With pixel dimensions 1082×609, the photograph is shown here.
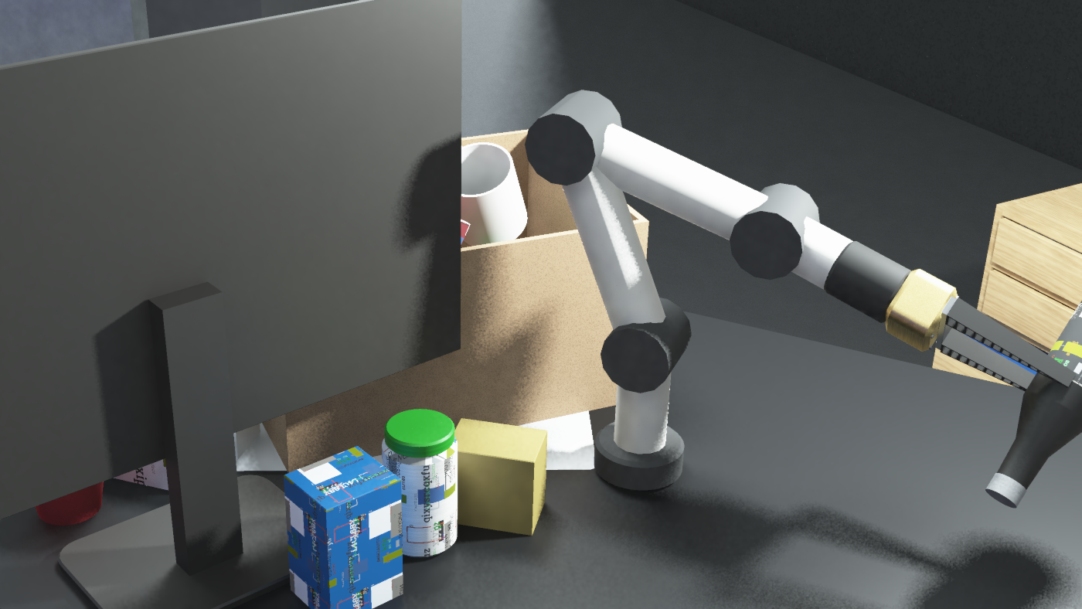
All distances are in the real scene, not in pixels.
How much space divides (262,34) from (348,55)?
3.48 inches

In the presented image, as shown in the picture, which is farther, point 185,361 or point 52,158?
point 185,361

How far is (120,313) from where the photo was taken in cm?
117.8

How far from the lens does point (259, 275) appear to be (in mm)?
1256

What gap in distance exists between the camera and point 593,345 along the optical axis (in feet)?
5.097

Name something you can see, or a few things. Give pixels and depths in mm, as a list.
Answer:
- bottle (1043, 420): 1251 mm
- mug (496, 205): 1562 mm

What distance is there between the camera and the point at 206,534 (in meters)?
1.290

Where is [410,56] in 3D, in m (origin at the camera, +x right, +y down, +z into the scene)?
(-0.117, -0.221, 1.277)

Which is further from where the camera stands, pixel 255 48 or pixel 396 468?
pixel 396 468

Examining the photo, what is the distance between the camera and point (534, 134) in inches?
52.39

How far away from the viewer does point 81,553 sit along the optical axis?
1.319 m

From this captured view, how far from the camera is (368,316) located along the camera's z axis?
135.7cm

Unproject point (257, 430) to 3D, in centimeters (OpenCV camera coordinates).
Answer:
(-30.0, 13.3, 152.1)

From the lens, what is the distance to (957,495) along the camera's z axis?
1.464 meters

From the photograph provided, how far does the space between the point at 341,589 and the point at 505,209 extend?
502mm

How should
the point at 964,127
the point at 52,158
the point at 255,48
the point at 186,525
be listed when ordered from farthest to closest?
the point at 964,127 → the point at 186,525 → the point at 255,48 → the point at 52,158

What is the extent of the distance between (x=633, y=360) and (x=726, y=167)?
2831 mm

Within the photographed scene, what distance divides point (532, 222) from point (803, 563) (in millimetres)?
610
